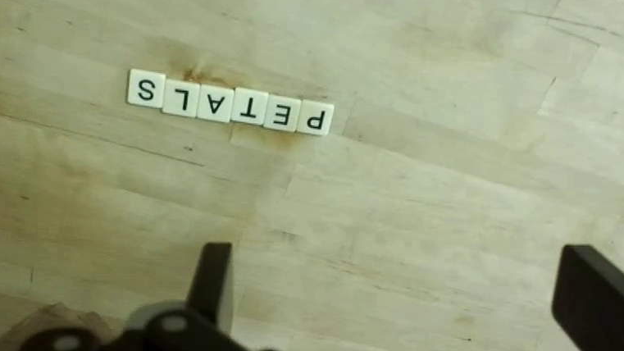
(1) Camera distance of the spot at pixel (75, 99), in centimetres? Answer in JSON.
Solution: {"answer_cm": 32.4}
(2) i need the depth for the spot at pixel (562, 163)
Answer in centimetres. Answer in JSON.
Solution: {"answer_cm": 37.7}
(3) How far off is the spot at pixel (120, 4) from whoever took this picture, in centimetres? Answer in JSON.
Solution: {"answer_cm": 30.7}
(4) Depth estimate for the spot at pixel (618, 38), please. Answer in centimetres. Answer in JSON.
Solution: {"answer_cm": 34.7}
